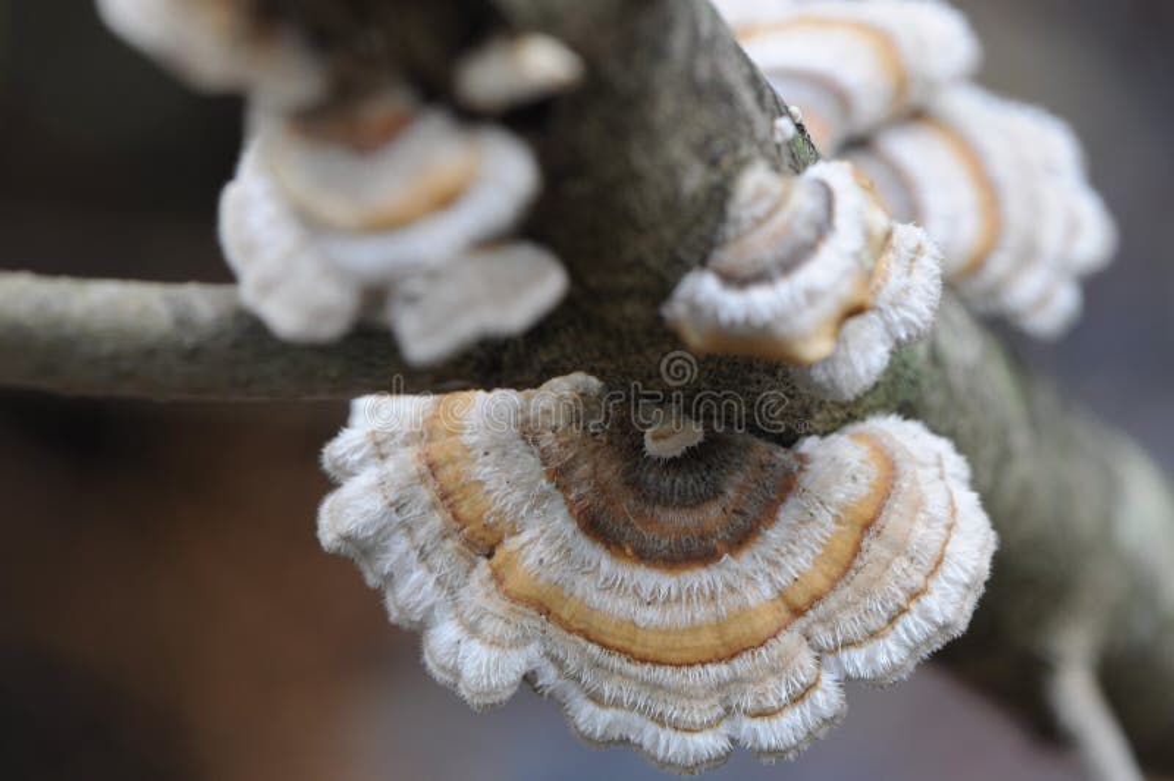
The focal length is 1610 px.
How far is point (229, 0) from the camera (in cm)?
9.8
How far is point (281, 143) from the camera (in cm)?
10.6
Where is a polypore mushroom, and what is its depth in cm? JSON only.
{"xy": [385, 225], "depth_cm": 10.5}
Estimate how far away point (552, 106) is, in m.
0.109
